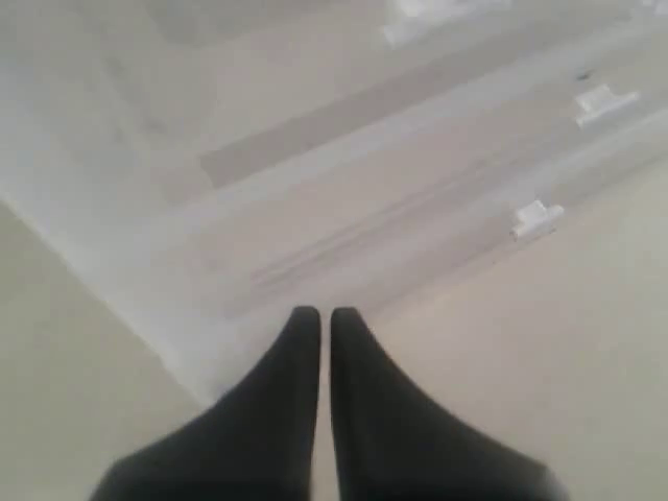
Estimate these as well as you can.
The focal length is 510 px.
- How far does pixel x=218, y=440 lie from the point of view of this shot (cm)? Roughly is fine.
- 7cm
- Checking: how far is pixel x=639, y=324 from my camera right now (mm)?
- 252mm
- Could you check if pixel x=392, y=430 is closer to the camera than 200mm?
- yep
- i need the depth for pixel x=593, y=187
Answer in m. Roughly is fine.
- 0.29m
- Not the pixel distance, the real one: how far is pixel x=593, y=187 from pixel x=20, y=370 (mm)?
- 319mm
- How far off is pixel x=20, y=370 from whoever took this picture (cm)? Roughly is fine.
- 26cm
